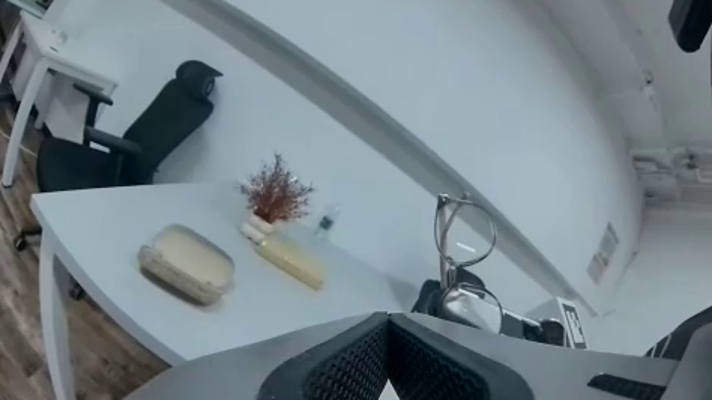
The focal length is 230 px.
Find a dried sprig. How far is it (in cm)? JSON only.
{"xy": [275, 187], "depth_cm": 64.4}
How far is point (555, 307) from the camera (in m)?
0.19
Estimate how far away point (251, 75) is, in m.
1.03
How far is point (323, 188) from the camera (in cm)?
119.3
